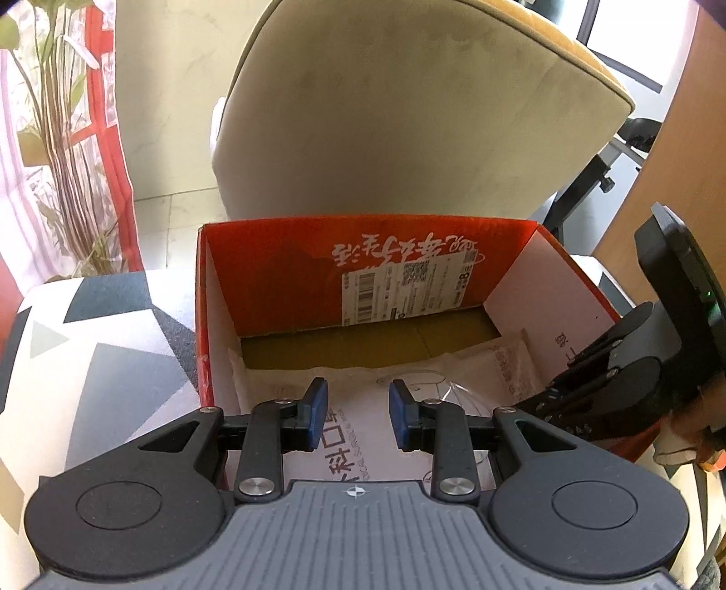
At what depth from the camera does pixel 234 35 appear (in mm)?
917

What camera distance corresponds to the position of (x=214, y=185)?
140.4cm

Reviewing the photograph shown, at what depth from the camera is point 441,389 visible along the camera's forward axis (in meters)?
0.26

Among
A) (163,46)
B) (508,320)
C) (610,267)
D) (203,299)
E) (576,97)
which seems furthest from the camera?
(163,46)

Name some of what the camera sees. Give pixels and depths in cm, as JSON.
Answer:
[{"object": "red cardboard box", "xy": [282, 268], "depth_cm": 23.7}, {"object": "mask packet", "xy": [363, 400], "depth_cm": 25.5}]

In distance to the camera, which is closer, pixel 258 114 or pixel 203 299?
pixel 203 299

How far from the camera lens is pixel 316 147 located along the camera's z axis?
257 millimetres

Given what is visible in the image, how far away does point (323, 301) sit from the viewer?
0.28 meters

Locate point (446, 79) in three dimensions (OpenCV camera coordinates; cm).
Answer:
(6.4, -16.4, 19.8)

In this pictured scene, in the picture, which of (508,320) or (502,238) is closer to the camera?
(502,238)

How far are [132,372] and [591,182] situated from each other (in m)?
1.18

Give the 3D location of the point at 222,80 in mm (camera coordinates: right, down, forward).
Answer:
(-539, -899, 1047)

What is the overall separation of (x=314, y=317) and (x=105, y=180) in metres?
0.48

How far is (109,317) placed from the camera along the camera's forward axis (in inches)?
10.81

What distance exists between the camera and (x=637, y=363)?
11.6cm

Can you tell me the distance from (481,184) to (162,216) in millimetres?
1381

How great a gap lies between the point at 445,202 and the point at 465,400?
199 millimetres

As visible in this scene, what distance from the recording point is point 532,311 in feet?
1.00
